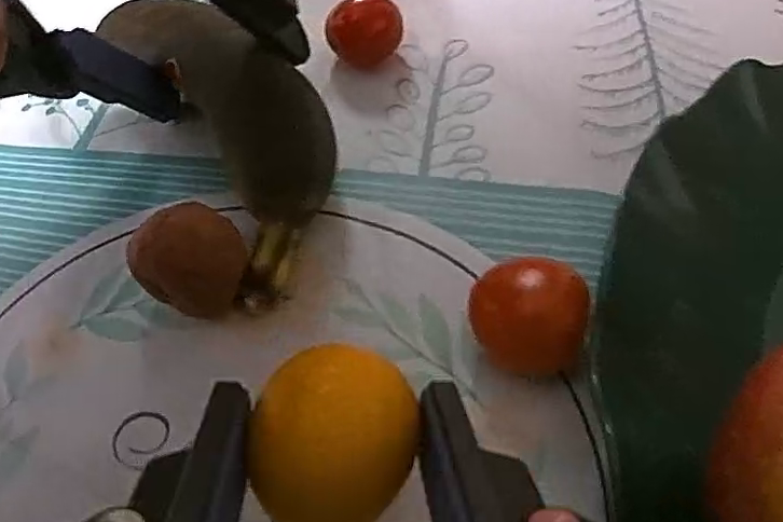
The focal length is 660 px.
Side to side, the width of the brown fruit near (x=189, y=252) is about 32 mm.
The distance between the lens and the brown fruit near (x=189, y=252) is 166 mm.
